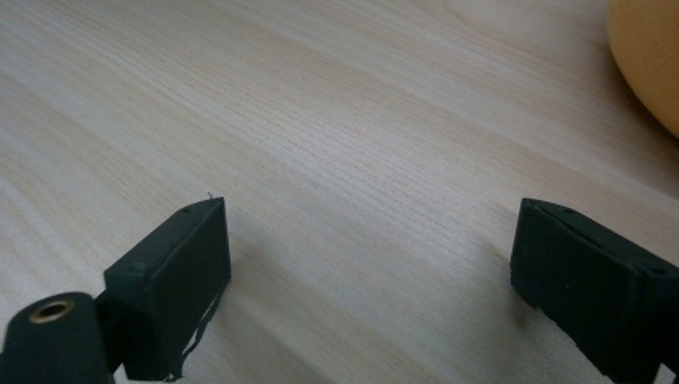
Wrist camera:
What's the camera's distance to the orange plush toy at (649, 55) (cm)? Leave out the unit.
10.9
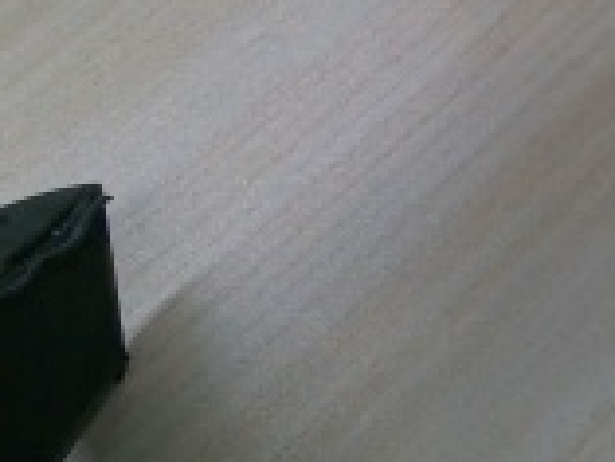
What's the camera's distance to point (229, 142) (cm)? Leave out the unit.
11.6
